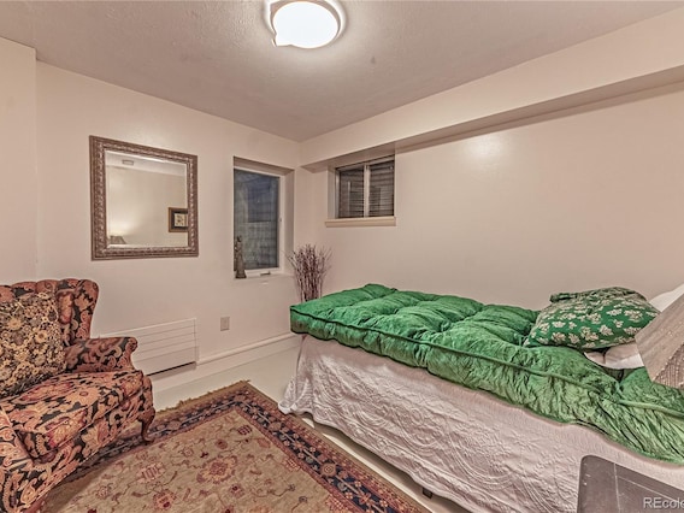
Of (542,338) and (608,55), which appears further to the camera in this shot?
(608,55)

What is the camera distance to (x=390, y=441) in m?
1.60

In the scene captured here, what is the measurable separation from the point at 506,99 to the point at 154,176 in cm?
266

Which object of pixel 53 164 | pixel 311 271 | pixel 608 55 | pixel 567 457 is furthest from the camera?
pixel 311 271

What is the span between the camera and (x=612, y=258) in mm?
1838

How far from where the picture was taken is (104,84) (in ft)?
6.95

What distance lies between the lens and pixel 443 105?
2.25m

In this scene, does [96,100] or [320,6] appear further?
[96,100]

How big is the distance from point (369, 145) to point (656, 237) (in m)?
2.06

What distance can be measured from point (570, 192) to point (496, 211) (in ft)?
1.45

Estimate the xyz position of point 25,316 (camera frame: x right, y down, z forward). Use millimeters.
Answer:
(-1634, 308, 1499)

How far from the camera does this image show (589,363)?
1.19 m

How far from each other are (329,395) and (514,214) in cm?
180

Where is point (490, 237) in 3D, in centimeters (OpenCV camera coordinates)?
(113, -14, 229)

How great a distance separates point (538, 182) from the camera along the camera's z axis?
2071 mm

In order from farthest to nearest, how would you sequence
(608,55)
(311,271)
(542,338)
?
(311,271) → (608,55) → (542,338)

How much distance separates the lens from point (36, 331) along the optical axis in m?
1.50

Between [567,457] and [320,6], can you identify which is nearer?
[567,457]

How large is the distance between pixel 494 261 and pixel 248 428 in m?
2.08

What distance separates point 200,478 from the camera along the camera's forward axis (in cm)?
148

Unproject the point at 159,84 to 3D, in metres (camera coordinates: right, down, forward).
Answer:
(-1.35, -1.26, 2.16)

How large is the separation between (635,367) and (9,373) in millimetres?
2678

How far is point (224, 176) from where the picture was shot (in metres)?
2.81
